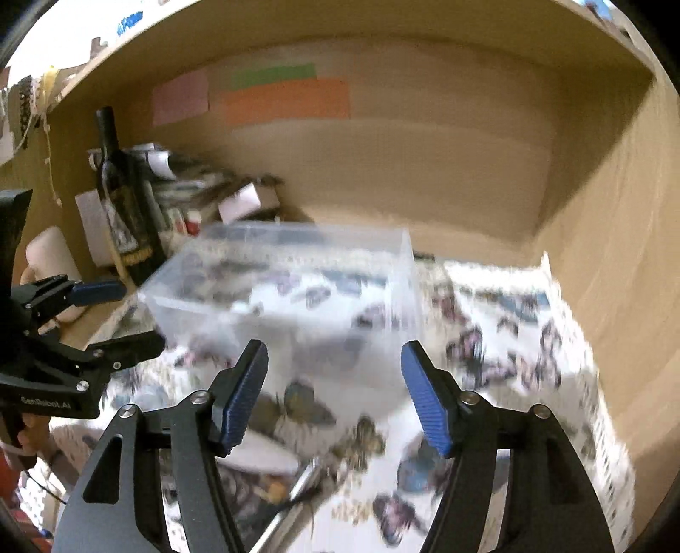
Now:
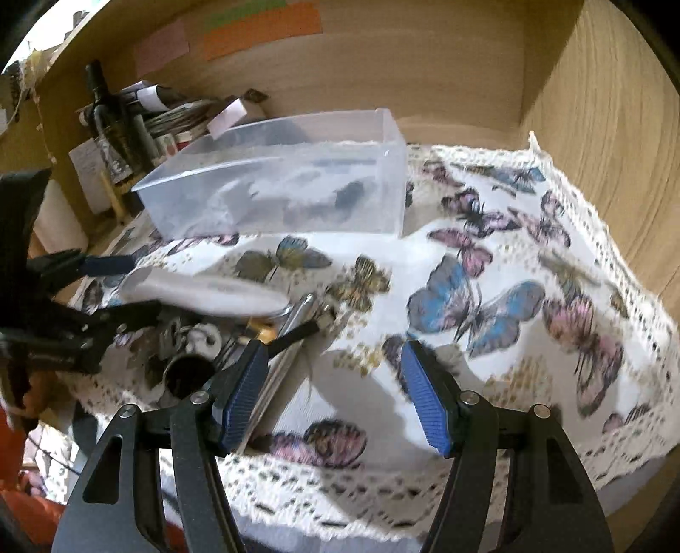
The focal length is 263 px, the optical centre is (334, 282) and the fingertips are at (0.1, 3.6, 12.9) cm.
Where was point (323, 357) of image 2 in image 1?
[324, 509]
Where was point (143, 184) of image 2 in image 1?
[148, 292]
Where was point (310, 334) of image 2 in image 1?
[313, 494]
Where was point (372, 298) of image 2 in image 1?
[369, 460]
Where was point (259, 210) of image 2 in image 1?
[268, 339]
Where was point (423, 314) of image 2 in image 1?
[410, 474]
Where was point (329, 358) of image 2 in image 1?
[328, 509]
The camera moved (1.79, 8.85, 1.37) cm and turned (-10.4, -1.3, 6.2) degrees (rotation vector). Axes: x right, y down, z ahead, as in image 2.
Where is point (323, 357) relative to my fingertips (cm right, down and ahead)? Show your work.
In image 1: (324, 509)
Lens distortion: too large to triangulate
Depth by eye: about 14.4 cm
Right of the camera = (x - centre x) * depth / focal length = (323 - 334) * 14.4 / 263 = -0.6 cm
Down from the camera = (y - centre y) * depth / focal length = (357 - 282) * 14.4 / 263 = 4.1 cm
From the fingertips = (right, down, depth) - fingertips = (-0.6, 4.1, 14.4) - (0.1, 3.6, 12.9) = (-0.7, 0.5, 1.5) cm
Between the fingers? maybe
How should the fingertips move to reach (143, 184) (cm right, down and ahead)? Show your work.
In image 1: (148, 292)
Lens distortion: too large to triangulate
Depth by eye: about 19.5 cm
Right of the camera: about -18.9 cm
Down from the camera: about -9.6 cm
From the fingertips = (right, down, depth) - fingertips = (-18.9, -9.6, 19.5) - (0.1, 3.6, 12.9) = (-19.0, -13.2, 6.6) cm
Between the fingers? no
